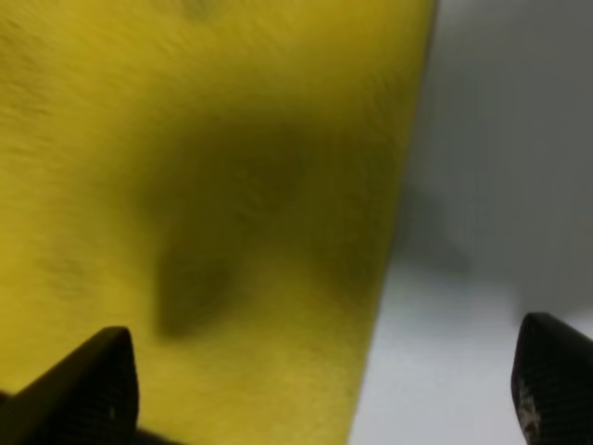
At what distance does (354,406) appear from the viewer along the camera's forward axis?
0.479ft

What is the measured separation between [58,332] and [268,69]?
0.083 metres

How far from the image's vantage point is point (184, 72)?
12.4cm

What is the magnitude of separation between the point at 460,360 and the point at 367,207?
4.7 centimetres

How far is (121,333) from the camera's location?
112 mm

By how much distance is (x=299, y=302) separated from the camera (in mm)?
137

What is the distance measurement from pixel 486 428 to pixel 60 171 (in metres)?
0.124

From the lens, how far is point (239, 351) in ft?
0.465

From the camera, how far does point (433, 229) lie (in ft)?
0.441

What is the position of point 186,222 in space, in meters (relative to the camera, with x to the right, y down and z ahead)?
(-0.025, 0.001, 0.132)

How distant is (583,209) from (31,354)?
138 millimetres

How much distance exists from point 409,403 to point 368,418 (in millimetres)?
11

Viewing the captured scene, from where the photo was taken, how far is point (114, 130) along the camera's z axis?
12.8cm

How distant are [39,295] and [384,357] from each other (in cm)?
8.7

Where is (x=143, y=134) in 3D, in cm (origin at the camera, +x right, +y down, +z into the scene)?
(-3.4, -1.9, 12.8)

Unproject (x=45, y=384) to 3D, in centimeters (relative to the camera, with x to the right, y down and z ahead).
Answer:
(-4.1, 2.7, 9.3)

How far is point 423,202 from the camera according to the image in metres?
0.133

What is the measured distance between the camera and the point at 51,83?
0.419ft
